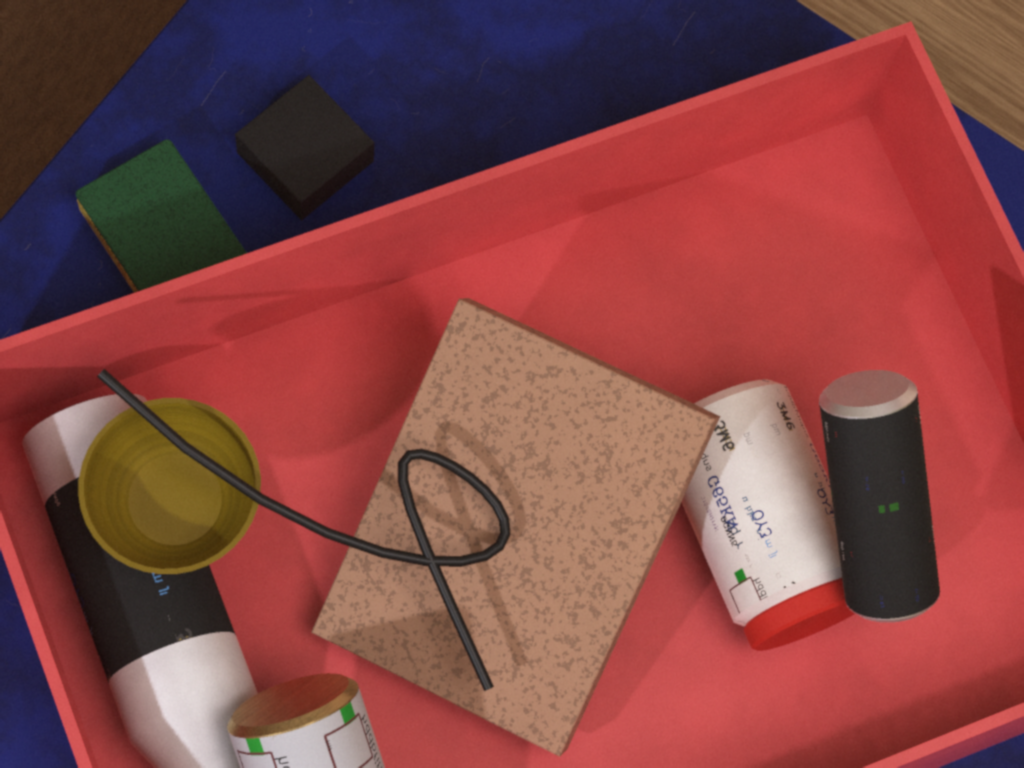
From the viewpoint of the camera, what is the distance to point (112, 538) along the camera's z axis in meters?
1.424

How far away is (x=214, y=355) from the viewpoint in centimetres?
156.1

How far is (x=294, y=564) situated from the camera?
1.525 metres

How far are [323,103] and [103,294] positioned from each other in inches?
7.01

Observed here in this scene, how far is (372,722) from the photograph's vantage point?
149.9cm

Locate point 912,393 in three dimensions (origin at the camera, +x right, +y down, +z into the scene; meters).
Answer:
(0.215, 0.005, 1.386)

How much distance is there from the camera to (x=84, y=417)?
1.465m

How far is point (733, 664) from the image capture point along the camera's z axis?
152.3 cm

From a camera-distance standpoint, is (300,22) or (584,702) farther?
(300,22)

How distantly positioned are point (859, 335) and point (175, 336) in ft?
1.372

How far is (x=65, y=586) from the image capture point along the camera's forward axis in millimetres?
1512

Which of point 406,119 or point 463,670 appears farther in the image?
point 406,119

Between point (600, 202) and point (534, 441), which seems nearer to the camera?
point (534, 441)

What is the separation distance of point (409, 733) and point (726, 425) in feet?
0.840

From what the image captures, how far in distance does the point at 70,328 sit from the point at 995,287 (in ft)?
1.775

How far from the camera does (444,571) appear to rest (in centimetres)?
147.1

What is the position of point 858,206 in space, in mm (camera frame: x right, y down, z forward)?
(217, -111, 1618)
